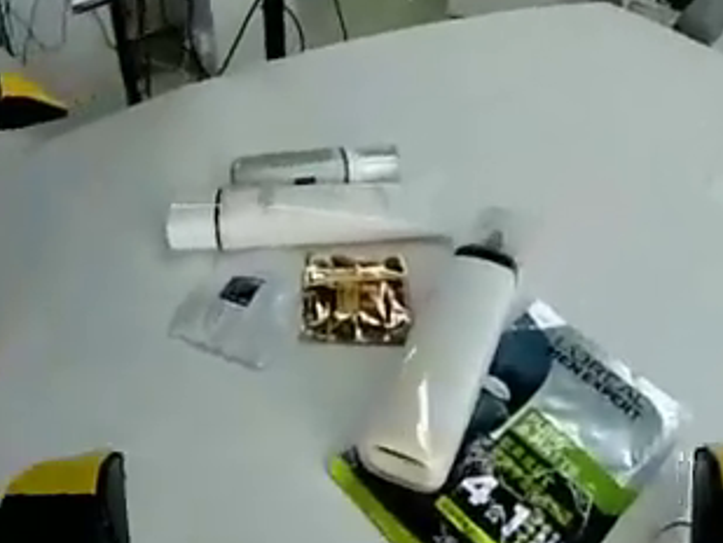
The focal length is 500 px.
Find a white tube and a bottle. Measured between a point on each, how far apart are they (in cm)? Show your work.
White tube: at (246, 214), depth: about 29.5 cm
Bottle: at (412, 436), depth: about 18.8 cm
Difference across the image: about 13.9 cm
Depth difference = 29.5 - 18.8 = 10.7 cm
Total distance = sqrt(difference across the image^2 + depth difference^2) = sqrt(13.9^2 + 10.7^2) = 17.5 cm
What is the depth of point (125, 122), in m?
0.43
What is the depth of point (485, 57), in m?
0.60
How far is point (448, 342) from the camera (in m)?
0.22
